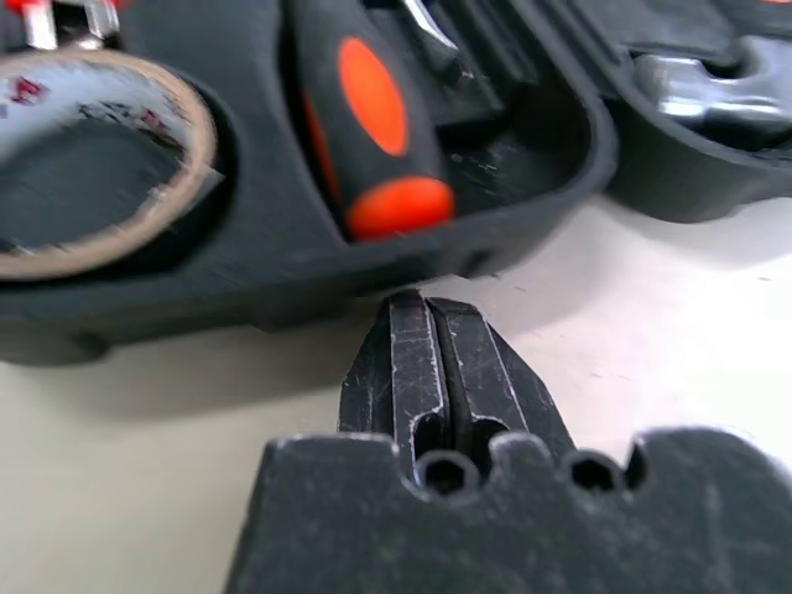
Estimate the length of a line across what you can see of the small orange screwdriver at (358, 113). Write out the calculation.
Actual span ≈ 2.6 cm
Edges: (309, 130), (420, 94)
Apparent span = sqrt((420 - 309)^2 + (130 - 94)^2) = 117 px
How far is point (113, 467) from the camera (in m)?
0.09
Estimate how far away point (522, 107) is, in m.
0.12
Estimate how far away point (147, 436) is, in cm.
9.2
